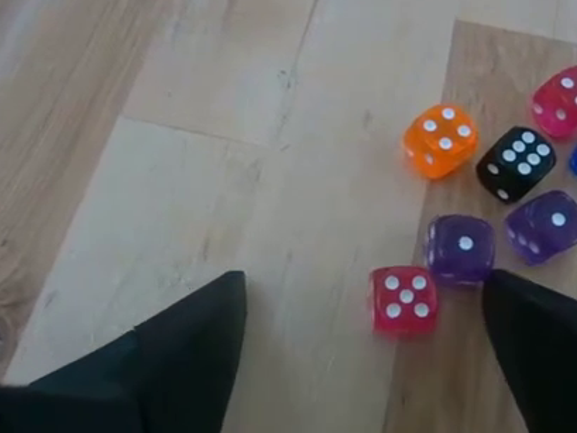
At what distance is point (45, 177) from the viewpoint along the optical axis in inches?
4.96

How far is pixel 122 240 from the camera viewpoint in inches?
4.68

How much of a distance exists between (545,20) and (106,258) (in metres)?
0.143

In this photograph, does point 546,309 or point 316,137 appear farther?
point 316,137

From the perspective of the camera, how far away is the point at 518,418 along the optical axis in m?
0.099

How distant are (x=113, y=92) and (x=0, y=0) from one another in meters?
0.051

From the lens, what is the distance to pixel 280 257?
0.376ft

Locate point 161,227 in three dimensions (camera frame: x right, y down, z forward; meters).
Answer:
(-0.032, 0.003, 0.119)

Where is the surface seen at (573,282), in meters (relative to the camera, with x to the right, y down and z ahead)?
(0.071, 0.016, 0.107)

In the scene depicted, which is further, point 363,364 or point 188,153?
point 188,153

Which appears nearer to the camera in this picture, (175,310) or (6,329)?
(175,310)

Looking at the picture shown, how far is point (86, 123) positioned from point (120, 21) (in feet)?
0.114

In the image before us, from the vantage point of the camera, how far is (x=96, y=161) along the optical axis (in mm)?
126

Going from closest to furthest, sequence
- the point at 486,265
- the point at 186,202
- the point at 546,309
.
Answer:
1. the point at 546,309
2. the point at 486,265
3. the point at 186,202

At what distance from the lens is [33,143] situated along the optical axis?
0.424ft

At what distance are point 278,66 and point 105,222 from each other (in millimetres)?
64

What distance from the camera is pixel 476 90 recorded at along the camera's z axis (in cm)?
12.6

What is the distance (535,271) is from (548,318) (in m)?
0.035

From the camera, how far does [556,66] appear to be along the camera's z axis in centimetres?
12.6

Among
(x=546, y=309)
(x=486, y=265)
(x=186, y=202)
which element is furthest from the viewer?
(x=186, y=202)

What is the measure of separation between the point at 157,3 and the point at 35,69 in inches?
1.58

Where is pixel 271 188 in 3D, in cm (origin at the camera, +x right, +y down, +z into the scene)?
(-0.4, -0.7, 12.1)

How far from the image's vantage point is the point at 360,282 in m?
0.111
